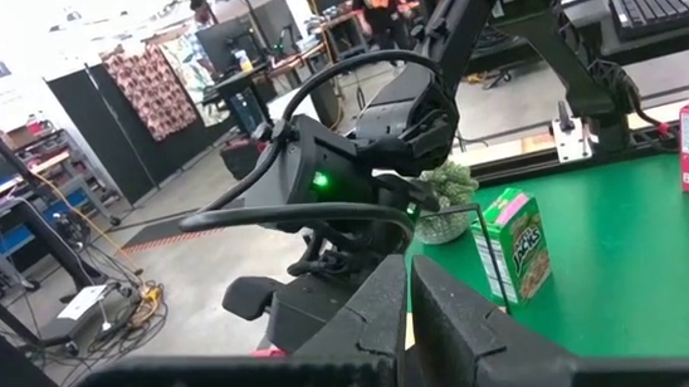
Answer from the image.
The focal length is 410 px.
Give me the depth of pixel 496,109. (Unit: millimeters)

Approximately 3280 millimeters

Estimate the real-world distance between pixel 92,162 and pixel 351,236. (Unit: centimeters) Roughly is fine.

Approximately 561 centimeters

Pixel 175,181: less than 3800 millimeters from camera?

No

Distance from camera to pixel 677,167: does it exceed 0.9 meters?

No

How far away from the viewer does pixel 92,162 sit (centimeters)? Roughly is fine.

Approximately 502 centimeters

